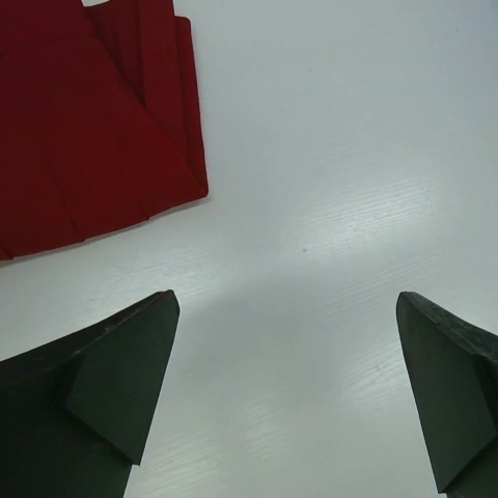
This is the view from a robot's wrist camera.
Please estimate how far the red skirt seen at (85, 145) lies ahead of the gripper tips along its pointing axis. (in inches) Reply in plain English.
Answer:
The remaining forward travel before the fingers are even with the red skirt seen at (85, 145) is 7.6 inches.
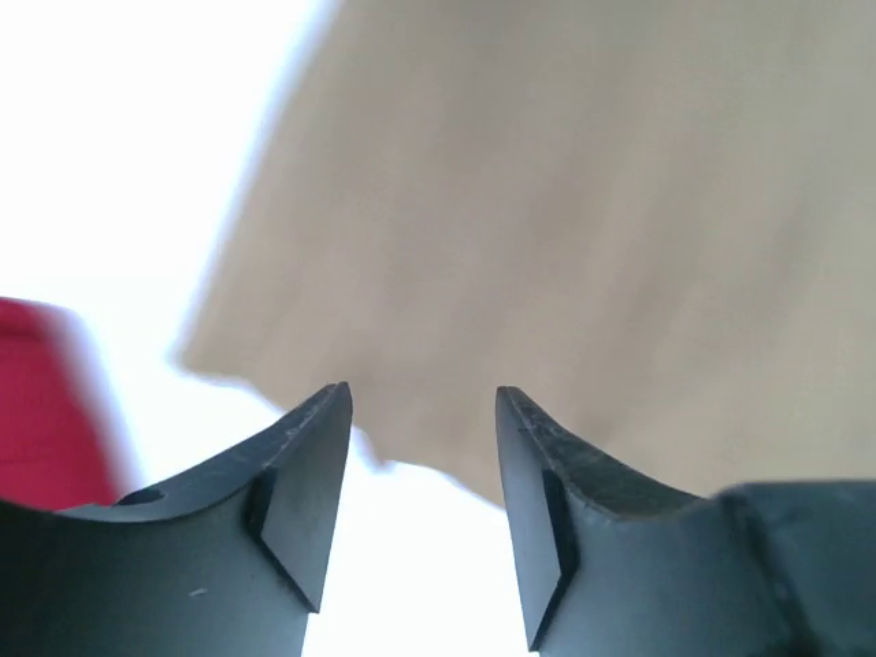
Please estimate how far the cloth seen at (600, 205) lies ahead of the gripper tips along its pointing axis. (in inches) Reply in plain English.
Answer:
The remaining forward travel before the fingers are even with the cloth seen at (600, 205) is 5.0 inches.
